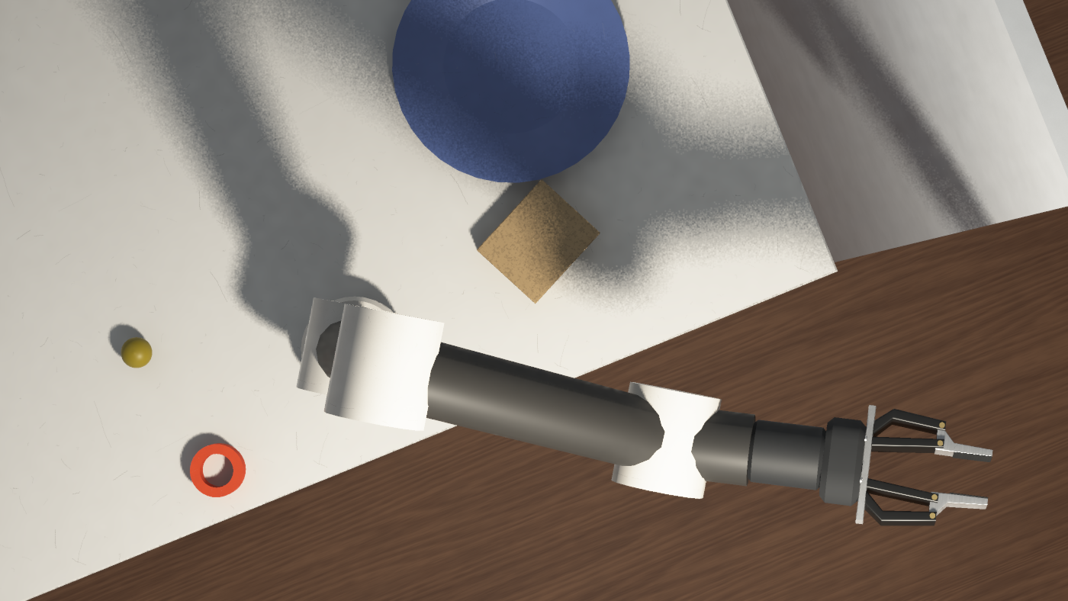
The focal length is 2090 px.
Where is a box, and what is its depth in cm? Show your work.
Location: (538, 241)
Edge pixels: (506, 276), (570, 206)
Apparent size = √((570 - 506)² + (276 - 206)²) = 95 px
Real size ≈ 9.1 cm
Depth = focal length · real size / apparent size = 2090 · 9.1 / 95 = 200.2 cm
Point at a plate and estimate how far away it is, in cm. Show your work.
Location: (510, 81)
Edge pixels: (395, 91), (625, 91)
Apparent size = 625 - 395 = 230 px
Real size ≈ 22.0 cm
Depth = focal length · real size / apparent size = 2090 · 22.0 / 230 = 199.9 cm
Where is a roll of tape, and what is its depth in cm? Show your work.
Location: (199, 474)
Edge pixels: (190, 470), (245, 470)
Apparent size = 245 - 190 = 55 px
Real size ≈ 5.2 cm
Depth = focal length · real size / apparent size = 2090 · 5.2 / 55 = 197.6 cm
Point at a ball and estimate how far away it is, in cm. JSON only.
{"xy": [136, 352], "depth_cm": 197.7}
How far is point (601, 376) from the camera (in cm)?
294.4
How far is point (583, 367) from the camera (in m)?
2.007
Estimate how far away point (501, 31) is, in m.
2.008
